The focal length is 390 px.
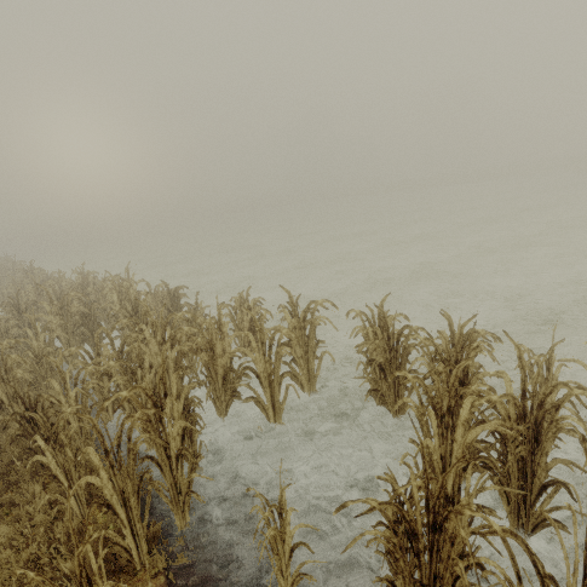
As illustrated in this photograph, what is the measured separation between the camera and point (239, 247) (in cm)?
2687

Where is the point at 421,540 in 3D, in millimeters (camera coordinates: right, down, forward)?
(818, 1578, 2405)

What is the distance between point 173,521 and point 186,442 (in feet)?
3.02

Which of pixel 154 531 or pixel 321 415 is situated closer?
pixel 154 531

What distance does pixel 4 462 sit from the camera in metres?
4.90

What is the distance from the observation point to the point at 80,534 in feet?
13.0

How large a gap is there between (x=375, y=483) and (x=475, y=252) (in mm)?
13295

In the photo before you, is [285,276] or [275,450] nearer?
[275,450]

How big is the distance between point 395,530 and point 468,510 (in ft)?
1.59

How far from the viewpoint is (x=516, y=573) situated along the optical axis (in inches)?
72.1

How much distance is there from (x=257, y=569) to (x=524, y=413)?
9.23 ft

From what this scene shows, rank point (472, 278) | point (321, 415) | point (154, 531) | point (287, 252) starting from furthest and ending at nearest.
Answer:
1. point (287, 252)
2. point (472, 278)
3. point (321, 415)
4. point (154, 531)

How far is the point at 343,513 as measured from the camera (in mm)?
4064

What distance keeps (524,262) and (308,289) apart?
288 inches

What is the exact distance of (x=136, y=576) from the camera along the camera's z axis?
3.51m

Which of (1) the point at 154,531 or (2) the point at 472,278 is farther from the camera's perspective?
(2) the point at 472,278

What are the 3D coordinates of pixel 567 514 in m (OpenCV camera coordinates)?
(2.71, 2.20, 3.76)

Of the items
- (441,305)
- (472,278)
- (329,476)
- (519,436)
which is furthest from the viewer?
(472,278)

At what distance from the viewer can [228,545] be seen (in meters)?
3.79

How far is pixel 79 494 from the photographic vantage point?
4.15 m
